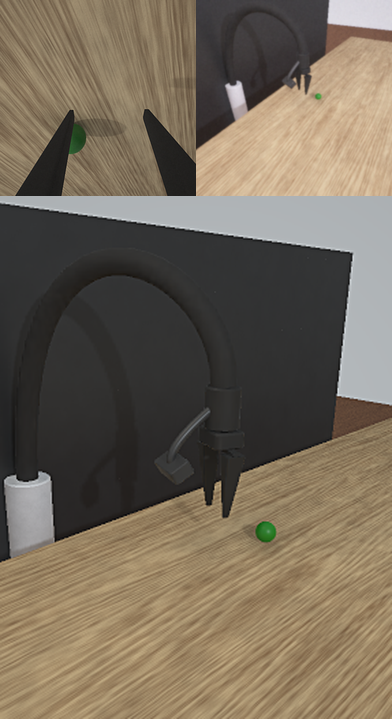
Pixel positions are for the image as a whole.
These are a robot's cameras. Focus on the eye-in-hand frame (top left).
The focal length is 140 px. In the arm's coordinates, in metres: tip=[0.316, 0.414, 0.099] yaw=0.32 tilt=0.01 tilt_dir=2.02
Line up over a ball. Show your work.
Ball: at (77, 139)
Spot straight below the gripper: (106, 80)
Gap right in the picture ≈ -0.032 m
Gap up in the picture ≈ -0.060 m
Picture right, in the arm's axes = (cos(yaw), sin(yaw)) = (cos(0.32), sin(0.32)) = (0.949, 0.315)
Picture up, in the arm's axes = (-sin(yaw), cos(yaw)) = (-0.315, 0.949)
Move = gap right × picture right + gap up × picture up = -0.032 × (0.949, 0.315) + (-0.060) × (-0.315, 0.949) = (-0.011, -0.067) m
New position = tip + move = (0.316, 0.414) + (-0.011, -0.067) = (0.305, 0.347) m
Length of the move = √((-0.011)² + (-0.067)²) = 0.068 m
Already lined up (within 0.02 m)? 0.068 ≥ 0.02, so no
